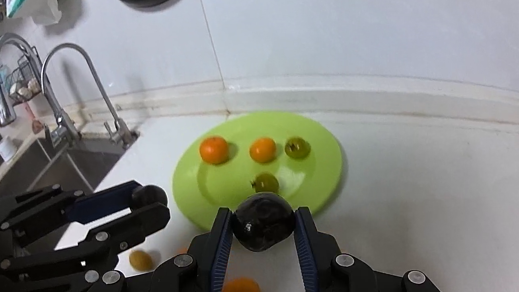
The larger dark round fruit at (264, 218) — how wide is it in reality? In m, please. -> 0.030 meters
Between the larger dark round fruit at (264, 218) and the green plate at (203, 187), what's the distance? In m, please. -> 0.207 meters
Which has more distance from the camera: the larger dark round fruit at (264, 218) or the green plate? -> The green plate
